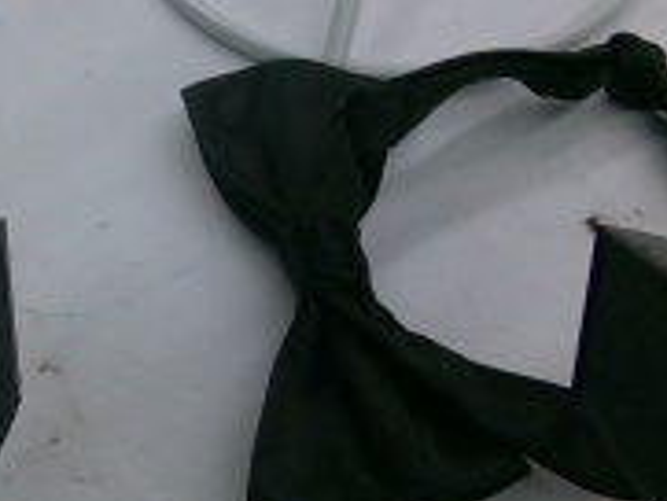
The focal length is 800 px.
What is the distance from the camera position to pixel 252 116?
17.2cm

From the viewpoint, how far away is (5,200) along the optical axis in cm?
17.3

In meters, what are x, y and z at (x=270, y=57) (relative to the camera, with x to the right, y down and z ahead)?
(-0.016, -0.047, 0.194)

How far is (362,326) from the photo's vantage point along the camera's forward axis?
14.6 centimetres

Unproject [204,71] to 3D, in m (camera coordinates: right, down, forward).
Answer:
(-0.032, -0.044, 0.194)

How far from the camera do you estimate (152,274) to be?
167 mm

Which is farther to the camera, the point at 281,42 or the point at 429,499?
the point at 281,42

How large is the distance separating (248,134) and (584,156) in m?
0.075

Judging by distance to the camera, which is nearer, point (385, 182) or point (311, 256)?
point (311, 256)

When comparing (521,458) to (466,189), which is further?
(466,189)

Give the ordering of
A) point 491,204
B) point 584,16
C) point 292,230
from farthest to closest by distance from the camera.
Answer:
point 584,16, point 491,204, point 292,230

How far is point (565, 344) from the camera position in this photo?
0.165m

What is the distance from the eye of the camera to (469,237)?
0.576 ft

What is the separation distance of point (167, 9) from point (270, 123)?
58 millimetres

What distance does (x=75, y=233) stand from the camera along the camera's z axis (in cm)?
17.0

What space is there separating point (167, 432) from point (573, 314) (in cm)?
8.4

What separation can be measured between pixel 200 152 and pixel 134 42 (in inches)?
1.55

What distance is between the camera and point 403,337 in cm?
14.7

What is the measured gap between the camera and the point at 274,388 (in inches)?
5.68

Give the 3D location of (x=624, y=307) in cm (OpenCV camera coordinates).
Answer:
(3.3, 0.7, 10.0)

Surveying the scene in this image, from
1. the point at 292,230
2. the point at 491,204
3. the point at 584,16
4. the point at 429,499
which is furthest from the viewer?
the point at 584,16

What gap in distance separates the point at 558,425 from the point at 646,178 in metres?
0.067
